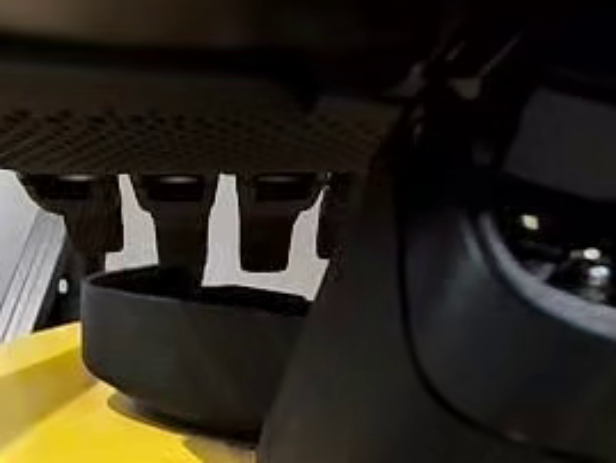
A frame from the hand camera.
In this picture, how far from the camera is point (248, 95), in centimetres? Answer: 6.5 centimetres
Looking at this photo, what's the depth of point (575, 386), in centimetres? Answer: 5.3 centimetres
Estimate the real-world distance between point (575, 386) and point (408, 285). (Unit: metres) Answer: 0.014 metres
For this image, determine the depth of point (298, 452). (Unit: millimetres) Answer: 70 millimetres
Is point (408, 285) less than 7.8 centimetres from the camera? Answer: Yes
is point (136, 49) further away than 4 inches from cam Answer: No
